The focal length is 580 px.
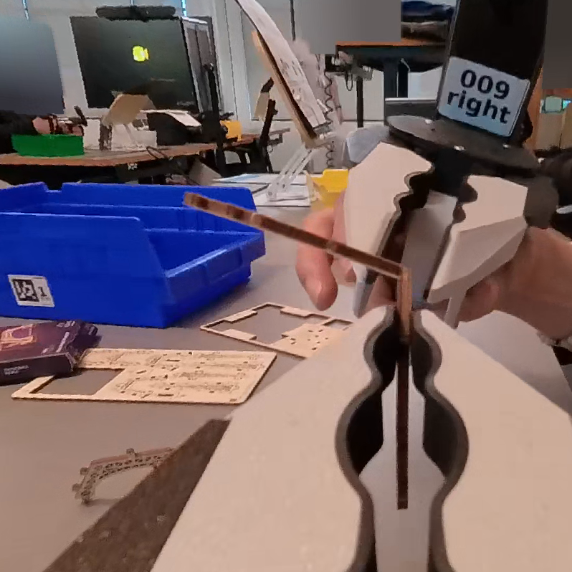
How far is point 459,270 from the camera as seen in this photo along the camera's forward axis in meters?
0.174

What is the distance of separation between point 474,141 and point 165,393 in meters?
0.274

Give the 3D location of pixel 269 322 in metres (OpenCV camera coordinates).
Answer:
(-0.011, 0.039, 0.569)

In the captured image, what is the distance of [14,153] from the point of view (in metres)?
3.610

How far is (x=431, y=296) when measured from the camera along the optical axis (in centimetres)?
16.8

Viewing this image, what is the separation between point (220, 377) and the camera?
0.445 m

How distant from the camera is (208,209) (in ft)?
0.513

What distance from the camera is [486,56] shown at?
0.270 meters

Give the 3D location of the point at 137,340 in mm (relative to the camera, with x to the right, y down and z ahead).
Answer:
(-124, 53, 543)

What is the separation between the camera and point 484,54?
0.270m

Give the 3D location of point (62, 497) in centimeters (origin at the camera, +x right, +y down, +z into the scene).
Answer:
(-11.4, 11.4, 32.1)

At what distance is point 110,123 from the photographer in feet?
13.308

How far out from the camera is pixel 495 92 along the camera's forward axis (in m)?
0.277
